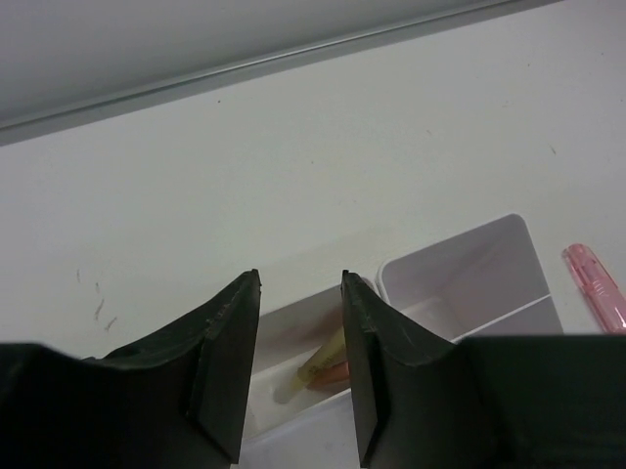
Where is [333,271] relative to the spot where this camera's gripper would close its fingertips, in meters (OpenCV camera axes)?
(0.021, 0.013, 0.189)

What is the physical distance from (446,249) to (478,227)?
21mm

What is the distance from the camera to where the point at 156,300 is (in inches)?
12.69

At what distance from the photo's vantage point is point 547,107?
0.435 meters

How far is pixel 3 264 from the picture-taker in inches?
13.11

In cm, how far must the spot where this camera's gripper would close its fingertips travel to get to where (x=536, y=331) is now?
16.6

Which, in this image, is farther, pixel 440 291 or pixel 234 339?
pixel 440 291

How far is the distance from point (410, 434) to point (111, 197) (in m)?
0.381

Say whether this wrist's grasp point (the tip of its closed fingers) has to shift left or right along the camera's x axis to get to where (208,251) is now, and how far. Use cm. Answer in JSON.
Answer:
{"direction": "left", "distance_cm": 9.0}

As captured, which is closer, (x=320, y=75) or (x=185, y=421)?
(x=185, y=421)

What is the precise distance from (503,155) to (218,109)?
311 millimetres

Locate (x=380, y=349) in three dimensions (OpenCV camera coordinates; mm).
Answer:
(12, 22, 74)

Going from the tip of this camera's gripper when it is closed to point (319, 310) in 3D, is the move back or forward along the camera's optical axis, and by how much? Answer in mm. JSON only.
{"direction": "forward", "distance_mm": 65}

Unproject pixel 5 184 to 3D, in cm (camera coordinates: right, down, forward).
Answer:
(-30.4, -5.0, 37.1)

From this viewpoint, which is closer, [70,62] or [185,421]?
[185,421]

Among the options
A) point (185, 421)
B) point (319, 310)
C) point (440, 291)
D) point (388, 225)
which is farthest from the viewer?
point (388, 225)

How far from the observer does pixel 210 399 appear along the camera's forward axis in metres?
0.081

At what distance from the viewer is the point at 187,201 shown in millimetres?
367

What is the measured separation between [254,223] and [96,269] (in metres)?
0.144

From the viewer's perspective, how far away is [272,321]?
0.200 metres

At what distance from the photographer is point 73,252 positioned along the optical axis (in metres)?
0.340

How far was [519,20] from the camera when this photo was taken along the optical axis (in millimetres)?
508

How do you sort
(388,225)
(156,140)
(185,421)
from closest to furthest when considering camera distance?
(185,421) → (388,225) → (156,140)

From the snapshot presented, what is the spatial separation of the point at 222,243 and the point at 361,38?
33.2 centimetres

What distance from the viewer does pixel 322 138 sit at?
406 mm

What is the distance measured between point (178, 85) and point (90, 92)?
101mm

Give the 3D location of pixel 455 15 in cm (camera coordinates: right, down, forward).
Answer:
(19.2, -30.4, 52.5)
